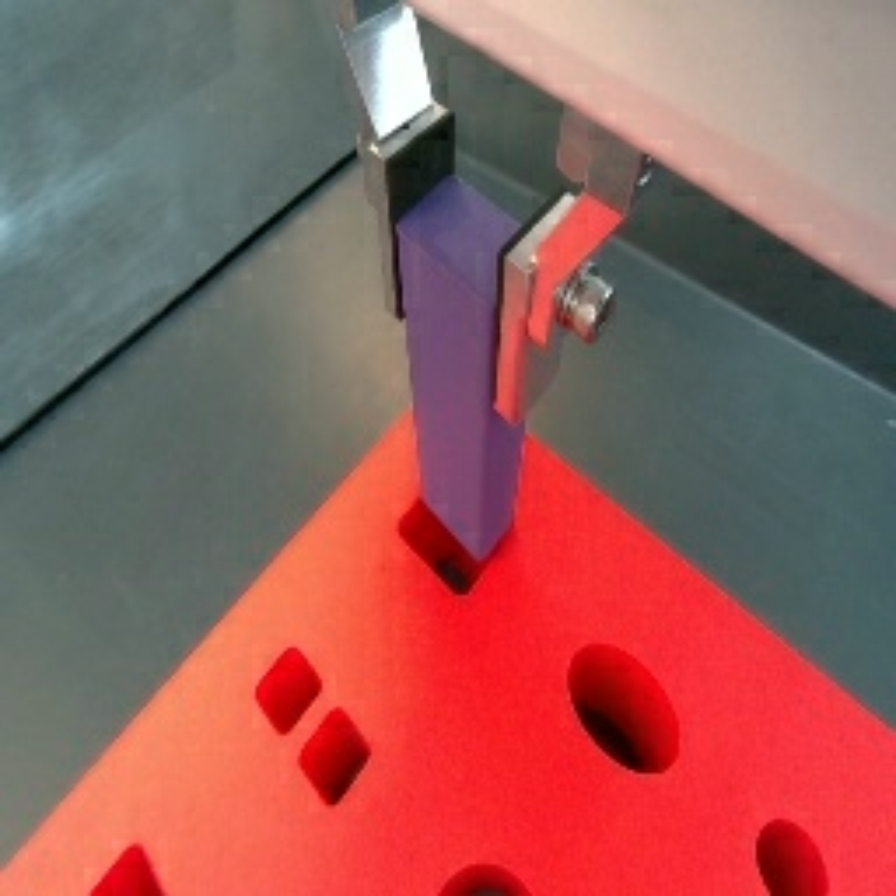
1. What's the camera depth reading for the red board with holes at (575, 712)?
20.6 cm
